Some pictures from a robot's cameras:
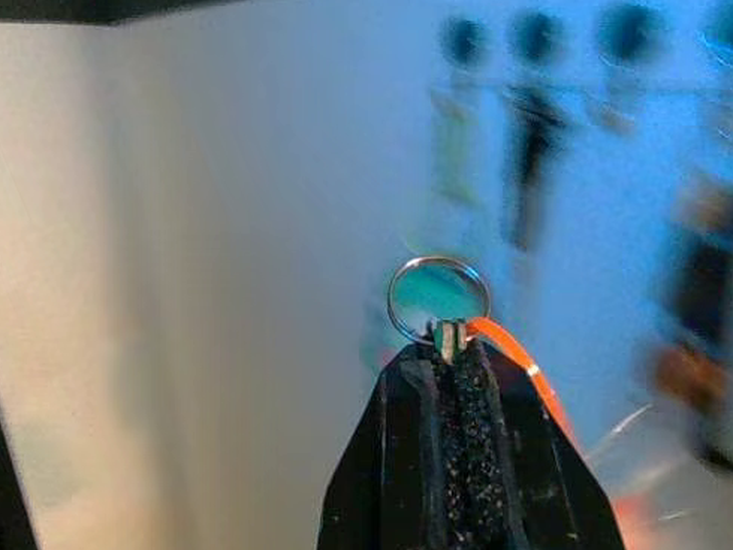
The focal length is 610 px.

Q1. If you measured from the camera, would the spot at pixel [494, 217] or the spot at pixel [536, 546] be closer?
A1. spot at pixel [536, 546]

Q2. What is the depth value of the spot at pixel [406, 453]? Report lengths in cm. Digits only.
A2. 7.8

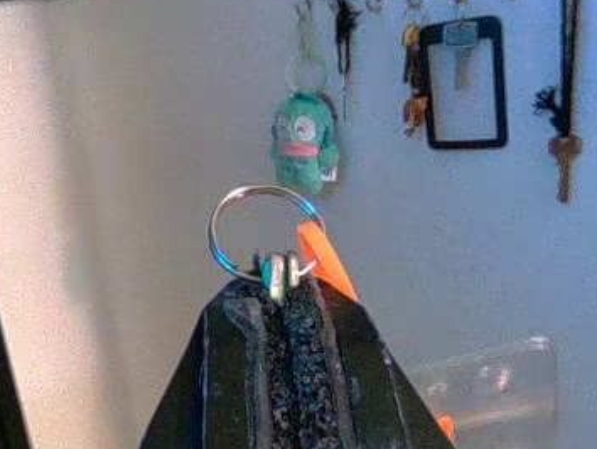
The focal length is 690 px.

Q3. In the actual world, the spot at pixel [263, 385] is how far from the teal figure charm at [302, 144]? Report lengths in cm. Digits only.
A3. 64.7

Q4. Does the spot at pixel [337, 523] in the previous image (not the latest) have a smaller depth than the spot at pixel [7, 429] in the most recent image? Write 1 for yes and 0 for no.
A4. 1

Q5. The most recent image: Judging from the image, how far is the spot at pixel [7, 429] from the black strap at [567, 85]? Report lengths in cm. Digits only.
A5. 93.1

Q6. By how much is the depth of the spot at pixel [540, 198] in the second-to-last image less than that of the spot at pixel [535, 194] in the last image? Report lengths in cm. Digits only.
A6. 32.6

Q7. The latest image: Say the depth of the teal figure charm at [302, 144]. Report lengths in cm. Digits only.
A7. 71.9

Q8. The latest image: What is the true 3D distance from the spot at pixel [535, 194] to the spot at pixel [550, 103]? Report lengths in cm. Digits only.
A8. 7.0

